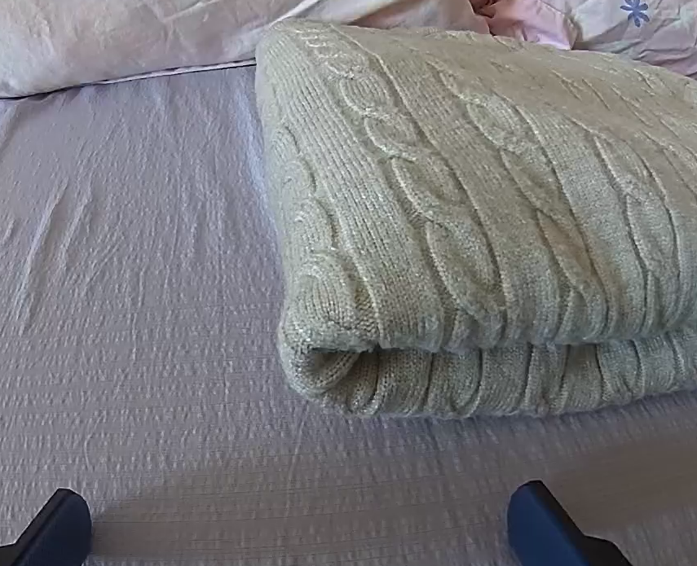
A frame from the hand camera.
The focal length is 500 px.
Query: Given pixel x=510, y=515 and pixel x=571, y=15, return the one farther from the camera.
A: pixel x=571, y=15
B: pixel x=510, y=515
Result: A: pixel x=571, y=15
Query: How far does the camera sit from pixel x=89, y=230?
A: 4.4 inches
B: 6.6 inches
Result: B: 6.6 inches
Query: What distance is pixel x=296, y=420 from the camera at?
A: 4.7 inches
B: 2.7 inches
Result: A: 4.7 inches
